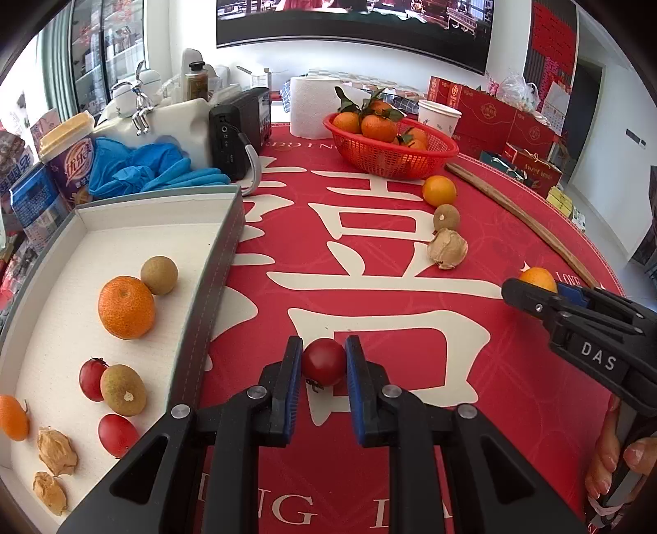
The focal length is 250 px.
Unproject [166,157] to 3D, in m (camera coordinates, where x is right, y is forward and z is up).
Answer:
(-0.159, 0.201, 0.126)

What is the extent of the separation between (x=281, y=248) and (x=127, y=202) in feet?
0.506

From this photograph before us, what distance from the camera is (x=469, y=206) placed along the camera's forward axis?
0.246 metres

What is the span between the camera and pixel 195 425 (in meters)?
0.064

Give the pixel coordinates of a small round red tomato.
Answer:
[323, 361]

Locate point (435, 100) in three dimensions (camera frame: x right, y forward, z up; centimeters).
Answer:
(64.6, 106.4, 102.8)

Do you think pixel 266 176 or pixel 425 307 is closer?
pixel 425 307

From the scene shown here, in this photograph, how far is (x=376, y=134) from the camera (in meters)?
0.234

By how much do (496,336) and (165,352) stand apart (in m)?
0.212

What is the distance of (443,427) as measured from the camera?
0.063m

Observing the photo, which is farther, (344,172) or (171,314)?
(344,172)

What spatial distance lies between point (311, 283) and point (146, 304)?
10.4 cm

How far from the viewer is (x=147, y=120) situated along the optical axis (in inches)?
6.86

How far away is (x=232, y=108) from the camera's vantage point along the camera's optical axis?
18.8cm

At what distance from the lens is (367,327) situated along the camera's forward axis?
14.5 cm

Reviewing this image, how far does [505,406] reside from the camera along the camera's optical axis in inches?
4.31

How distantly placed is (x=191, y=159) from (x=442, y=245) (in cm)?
25.2

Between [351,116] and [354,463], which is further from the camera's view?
[351,116]

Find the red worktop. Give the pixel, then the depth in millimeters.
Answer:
[410, 328], 145 millimeters
